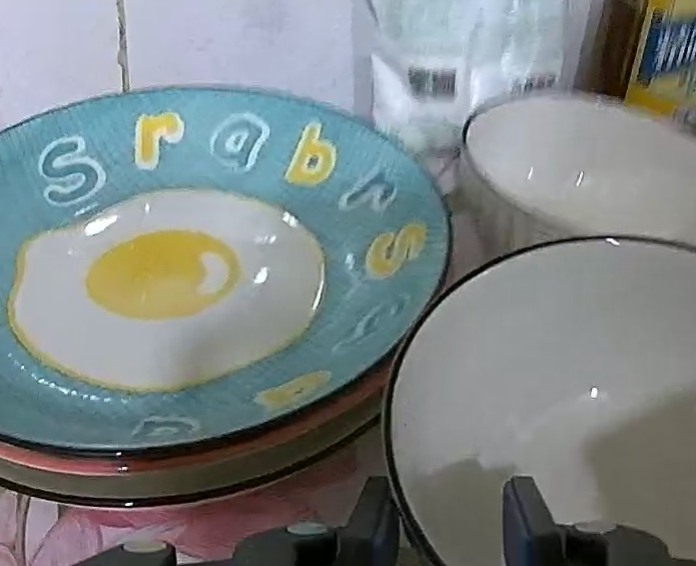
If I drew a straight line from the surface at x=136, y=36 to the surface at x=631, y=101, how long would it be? ~26.1 centimetres.
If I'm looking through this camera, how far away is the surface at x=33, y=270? ~26.0 centimetres.
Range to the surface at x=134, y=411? ~20.9 centimetres.
